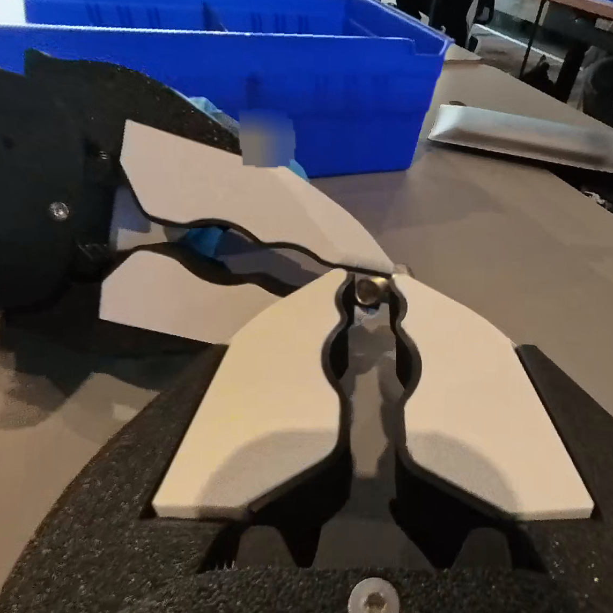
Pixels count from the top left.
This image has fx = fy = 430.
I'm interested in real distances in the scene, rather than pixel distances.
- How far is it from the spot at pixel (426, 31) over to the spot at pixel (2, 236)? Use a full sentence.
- The Euclidean distance from the spot at pixel (426, 31) to the spot at pixel (2, 236) measures 31.5 cm.
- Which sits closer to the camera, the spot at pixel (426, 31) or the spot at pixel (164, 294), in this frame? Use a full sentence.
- Comparing the spot at pixel (426, 31) with the spot at pixel (164, 294), the nearer to the camera is the spot at pixel (164, 294).
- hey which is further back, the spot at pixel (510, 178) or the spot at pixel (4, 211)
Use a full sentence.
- Checking the spot at pixel (510, 178) against the spot at pixel (4, 211), the farther from the camera turns out to be the spot at pixel (510, 178).
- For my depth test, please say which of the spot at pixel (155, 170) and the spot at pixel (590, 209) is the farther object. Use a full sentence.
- Seen from the camera, of the spot at pixel (155, 170) and the spot at pixel (590, 209) the further one is the spot at pixel (590, 209).
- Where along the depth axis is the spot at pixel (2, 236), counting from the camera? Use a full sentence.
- Measured from the camera, the spot at pixel (2, 236) is 15.3 cm away.
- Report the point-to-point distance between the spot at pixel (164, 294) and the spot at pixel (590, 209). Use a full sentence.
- A string stretched from the spot at pixel (164, 294) to the spot at pixel (590, 209) would measure 34.8 cm.
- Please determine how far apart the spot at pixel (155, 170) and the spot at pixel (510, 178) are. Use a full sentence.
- The distance of the spot at pixel (155, 170) from the spot at pixel (510, 178) is about 33.3 cm.
